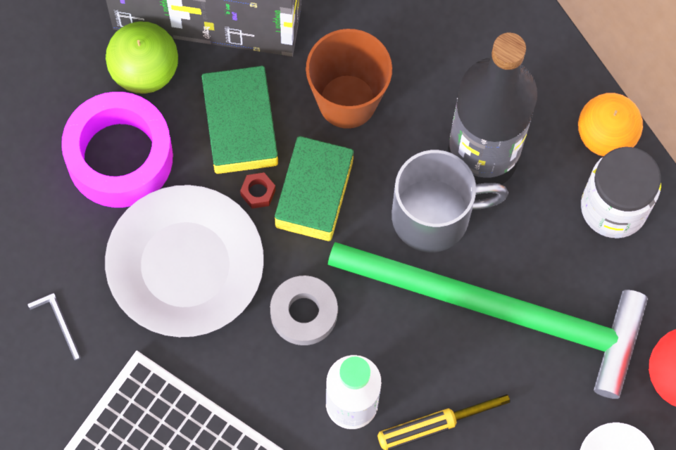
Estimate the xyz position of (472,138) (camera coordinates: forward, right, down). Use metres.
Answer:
(1.963, 0.133, -0.086)

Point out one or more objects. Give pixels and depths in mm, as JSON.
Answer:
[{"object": "hammer", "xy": [514, 311], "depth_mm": 2028}, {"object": "jar", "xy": [621, 192], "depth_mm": 1988}]

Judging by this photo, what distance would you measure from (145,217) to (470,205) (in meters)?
0.343

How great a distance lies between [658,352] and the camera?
6.508 feet

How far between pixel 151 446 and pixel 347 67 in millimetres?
455

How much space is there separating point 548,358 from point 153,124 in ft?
1.565

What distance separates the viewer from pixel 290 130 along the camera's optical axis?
2110mm

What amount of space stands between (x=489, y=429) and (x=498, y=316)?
0.117 metres

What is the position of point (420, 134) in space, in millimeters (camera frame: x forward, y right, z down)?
(2111, 88, -97)

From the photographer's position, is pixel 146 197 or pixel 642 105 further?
pixel 642 105

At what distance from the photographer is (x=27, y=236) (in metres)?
2.072

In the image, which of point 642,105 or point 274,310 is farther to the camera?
point 642,105

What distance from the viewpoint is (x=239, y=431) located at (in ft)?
6.547

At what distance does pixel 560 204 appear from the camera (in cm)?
208.9

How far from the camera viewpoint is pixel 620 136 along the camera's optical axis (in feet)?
6.739

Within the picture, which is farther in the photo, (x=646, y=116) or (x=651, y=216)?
(x=646, y=116)

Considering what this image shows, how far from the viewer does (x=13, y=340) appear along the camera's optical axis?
2.038 meters

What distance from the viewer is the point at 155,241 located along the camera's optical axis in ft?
6.783
